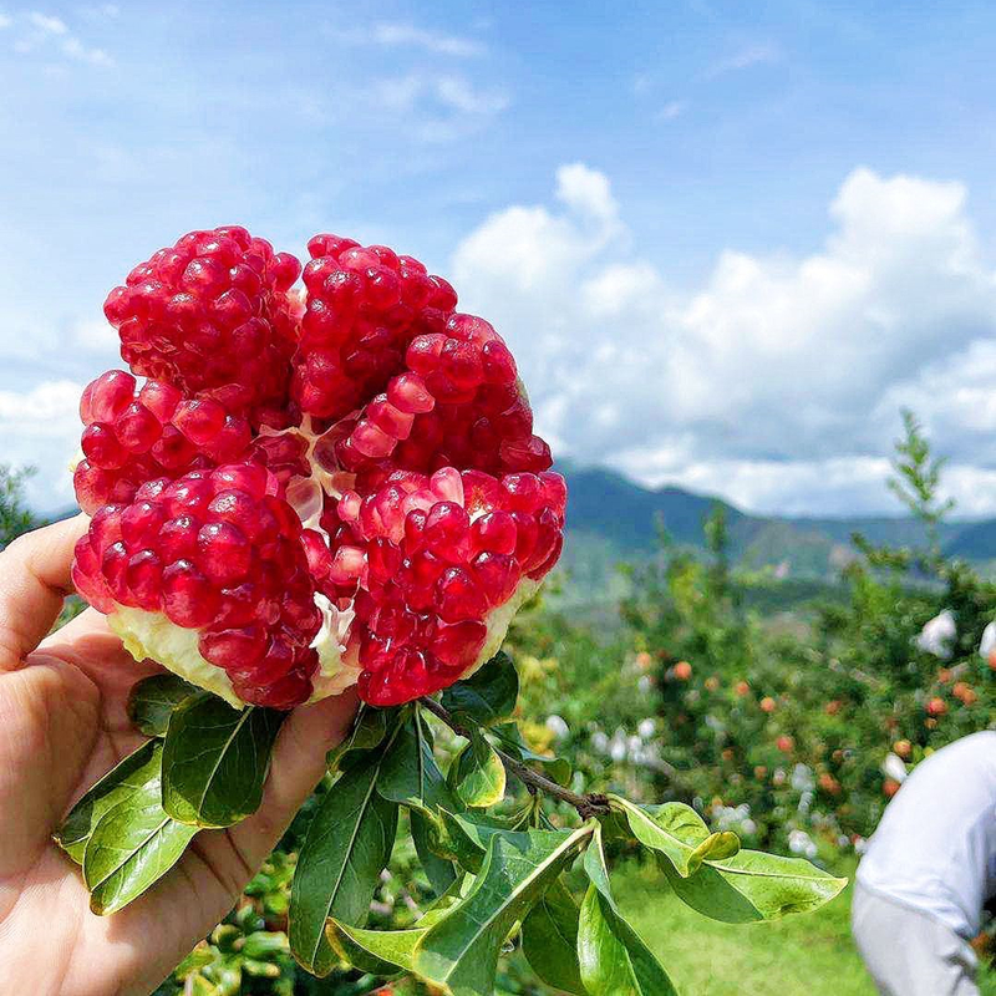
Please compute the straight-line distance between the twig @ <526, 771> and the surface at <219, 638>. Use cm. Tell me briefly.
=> approx 7.4 centimetres
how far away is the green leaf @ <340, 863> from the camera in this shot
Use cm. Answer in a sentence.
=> The depth is 34.2 centimetres.
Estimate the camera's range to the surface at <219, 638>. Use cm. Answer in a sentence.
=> That's 31.9 centimetres.
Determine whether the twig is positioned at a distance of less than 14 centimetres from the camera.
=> no
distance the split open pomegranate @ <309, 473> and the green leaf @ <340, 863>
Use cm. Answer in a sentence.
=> It comes to 8.7 centimetres.
